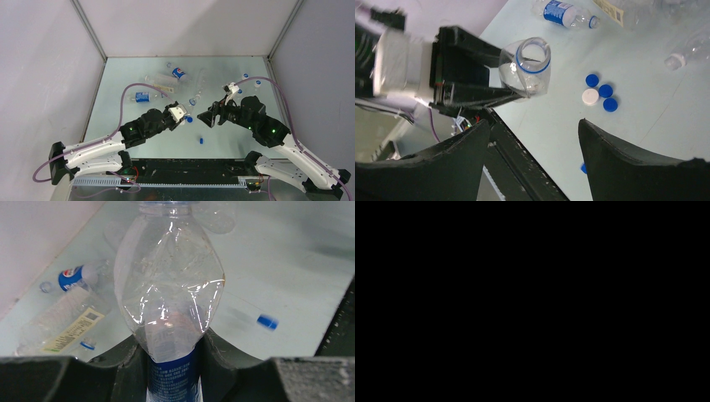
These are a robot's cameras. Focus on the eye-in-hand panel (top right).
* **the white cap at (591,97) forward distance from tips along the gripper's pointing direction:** 19.2 cm.
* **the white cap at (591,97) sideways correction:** 13.3 cm to the right.
